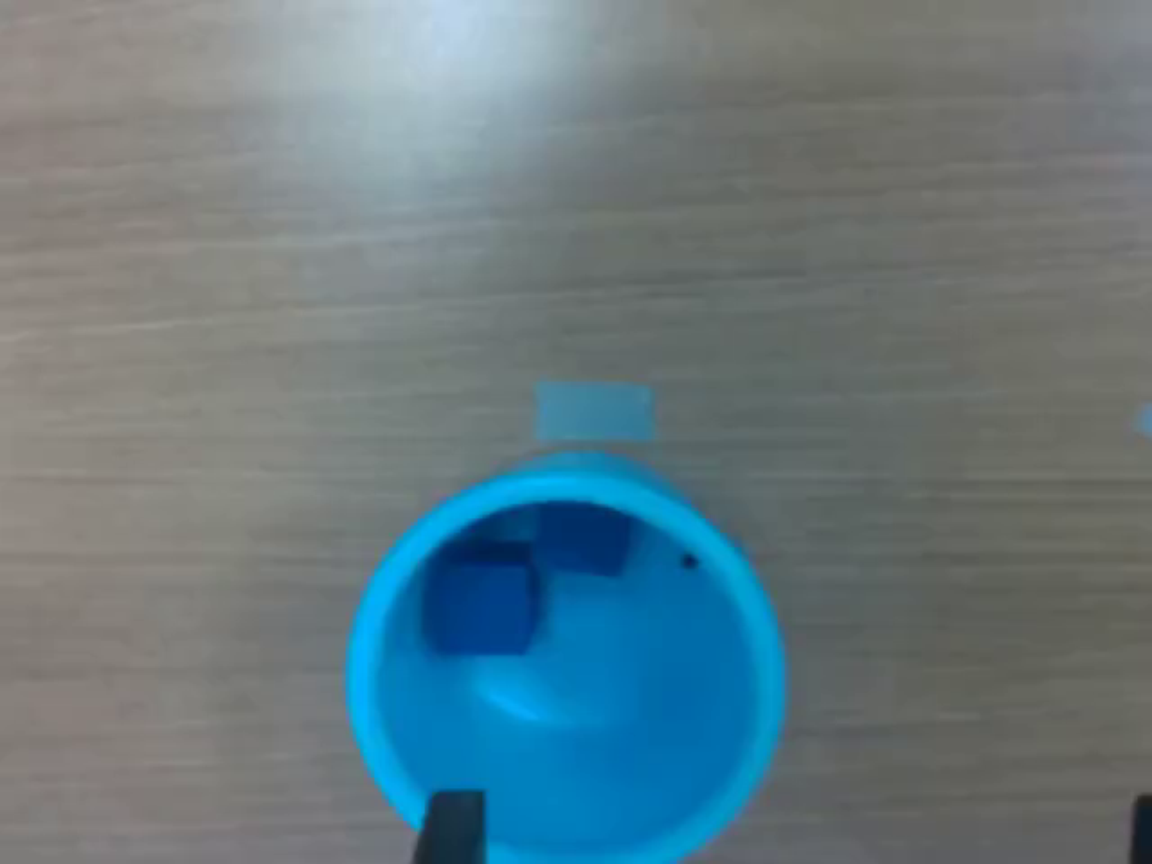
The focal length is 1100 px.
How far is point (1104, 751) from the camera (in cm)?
32.5
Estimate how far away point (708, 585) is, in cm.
30.7
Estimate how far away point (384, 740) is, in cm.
26.1
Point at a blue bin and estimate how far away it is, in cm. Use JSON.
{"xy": [738, 720], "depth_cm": 26.2}
